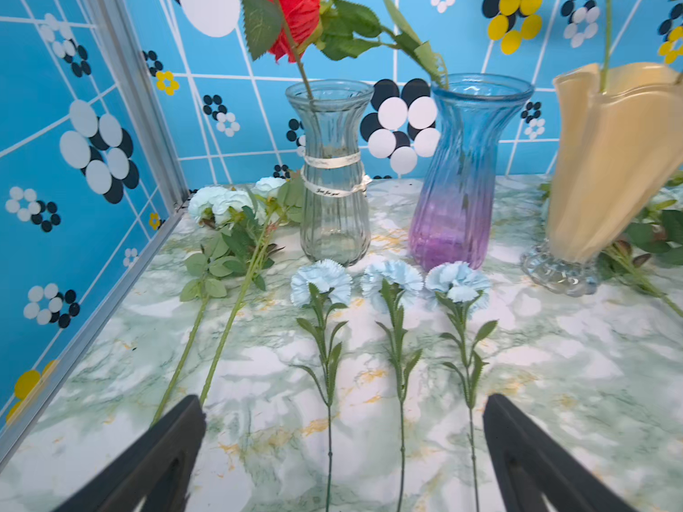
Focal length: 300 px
Question: I wonder if the surface at (386, 95) is further away from the camera than the surface at (235, 372). Return a boolean.
Answer: True

Question: Compare the surface at (469, 354) with the surface at (148, 45): which one is closer to the camera?
Answer: The surface at (469, 354).

Question: depth of the surface at (630, 107)
I need it in inches.
Answer: Around 10.2 inches.

Question: Distance from the surface at (148, 45) to the surface at (469, 354) (inches)?
Answer: Around 25.8 inches.

